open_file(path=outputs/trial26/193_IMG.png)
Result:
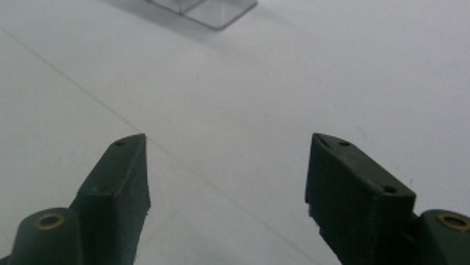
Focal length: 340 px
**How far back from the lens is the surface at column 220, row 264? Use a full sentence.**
From the look of it, the surface at column 220, row 264 is 15.8 cm from the camera.

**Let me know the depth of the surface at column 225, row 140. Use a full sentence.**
The surface at column 225, row 140 sits 20.5 cm from the camera.

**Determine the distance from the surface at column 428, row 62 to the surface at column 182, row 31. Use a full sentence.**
The distance of the surface at column 428, row 62 from the surface at column 182, row 31 is about 18.5 cm.

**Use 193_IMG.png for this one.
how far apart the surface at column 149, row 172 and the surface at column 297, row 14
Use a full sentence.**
The surface at column 149, row 172 and the surface at column 297, row 14 are 19.0 cm apart.

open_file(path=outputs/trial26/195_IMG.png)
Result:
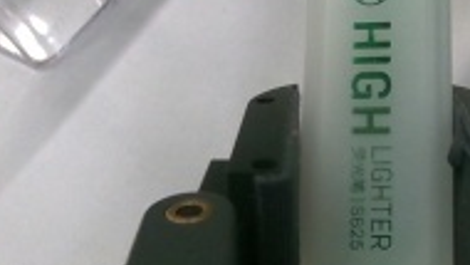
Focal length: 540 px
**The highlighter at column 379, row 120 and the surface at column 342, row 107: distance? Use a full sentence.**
The straight-line distance between the highlighter at column 379, row 120 and the surface at column 342, row 107 is 0.5 cm.

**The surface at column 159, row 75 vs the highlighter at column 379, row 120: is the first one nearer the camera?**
No.

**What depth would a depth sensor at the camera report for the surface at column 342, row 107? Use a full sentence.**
The distance between the camera and the surface at column 342, row 107 comes out to 7.4 cm.

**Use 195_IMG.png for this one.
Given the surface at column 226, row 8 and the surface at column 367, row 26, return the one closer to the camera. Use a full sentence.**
Out of the surface at column 226, row 8 and the surface at column 367, row 26, closest to the camera is the surface at column 367, row 26.

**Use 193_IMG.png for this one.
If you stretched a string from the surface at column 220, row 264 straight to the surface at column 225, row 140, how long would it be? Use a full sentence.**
The Euclidean distance from the surface at column 220, row 264 to the surface at column 225, row 140 measures 7.5 cm.

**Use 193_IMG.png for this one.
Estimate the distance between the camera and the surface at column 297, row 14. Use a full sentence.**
The range from the camera to the surface at column 297, row 14 is 29.4 cm.

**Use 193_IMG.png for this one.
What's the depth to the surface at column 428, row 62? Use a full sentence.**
Looking through the camera, the surface at column 428, row 62 is about 25.7 cm away.

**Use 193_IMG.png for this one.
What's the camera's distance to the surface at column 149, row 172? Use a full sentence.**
The surface at column 149, row 172 is at a depth of 18.8 cm.

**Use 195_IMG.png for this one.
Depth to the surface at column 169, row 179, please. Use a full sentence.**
The camera sees the surface at column 169, row 179 at a depth of 18.5 cm.

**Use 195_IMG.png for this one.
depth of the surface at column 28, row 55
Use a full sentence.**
The depth of the surface at column 28, row 55 is 23.6 cm.

